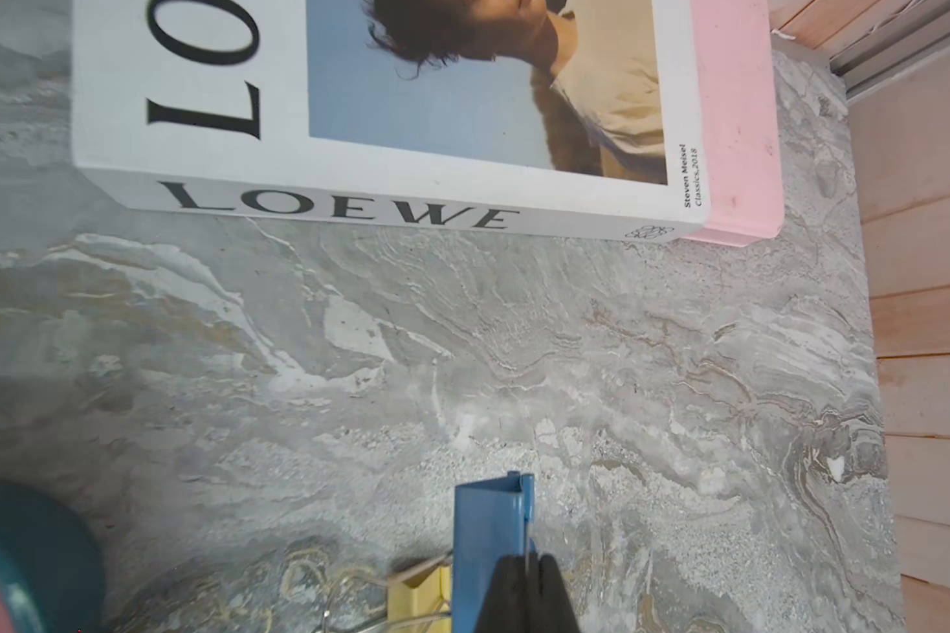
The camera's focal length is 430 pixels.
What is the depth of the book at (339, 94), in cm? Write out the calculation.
True size ≈ 27.4 cm
Opposite edges: (73, 94), (699, 94)
Size in pixels = 699 - 73 = 626 px
Distance = focal length × true size / size in pixels = 430 × 27.4 / 626 = 18.8 cm
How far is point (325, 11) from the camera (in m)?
0.170
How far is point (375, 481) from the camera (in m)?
0.199
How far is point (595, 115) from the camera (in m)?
0.221
